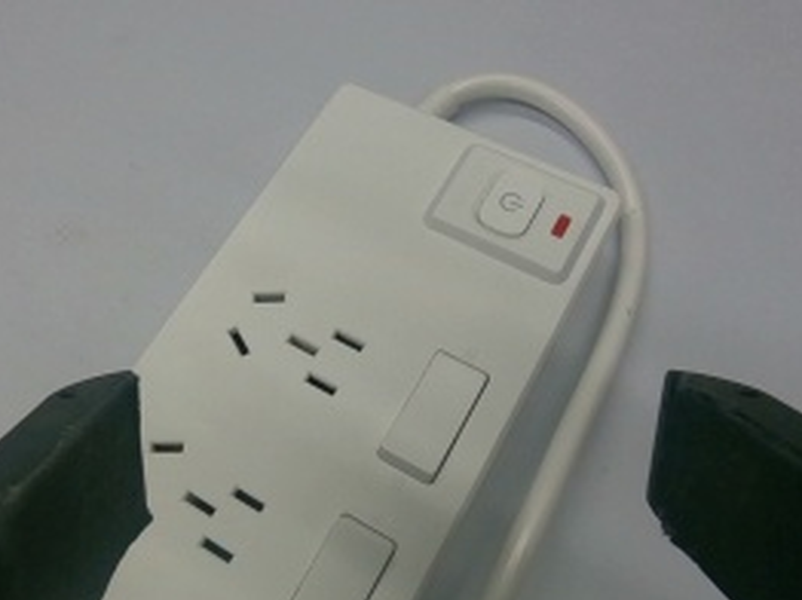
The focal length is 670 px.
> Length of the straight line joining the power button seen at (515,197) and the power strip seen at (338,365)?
6.2 cm
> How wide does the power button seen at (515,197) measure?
1.2 cm
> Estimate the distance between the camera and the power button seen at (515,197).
16.7 cm
